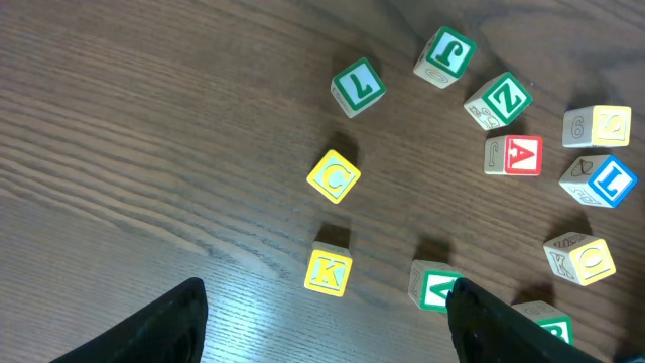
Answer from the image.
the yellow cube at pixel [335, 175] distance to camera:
24.1 centimeters
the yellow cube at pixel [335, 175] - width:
3.0 centimeters
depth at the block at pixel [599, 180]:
24.9 centimeters
